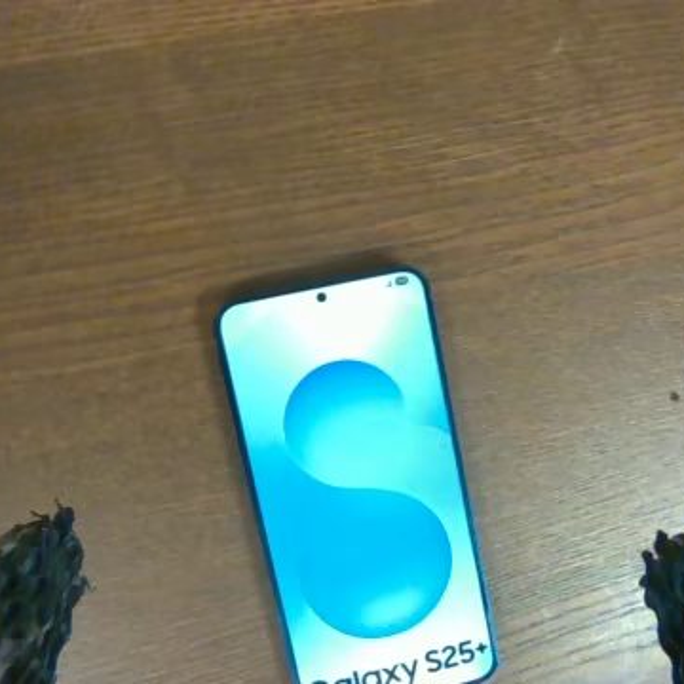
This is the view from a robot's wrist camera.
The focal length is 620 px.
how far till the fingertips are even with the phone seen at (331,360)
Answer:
The forward distance from the fingertips along the gripper's pointing direction to the phone seen at (331,360) is 12.3 cm.
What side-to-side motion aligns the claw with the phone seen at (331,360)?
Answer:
To line the gripper up with the phone seen at (331,360), it needs to move 1.6 cm to the left.
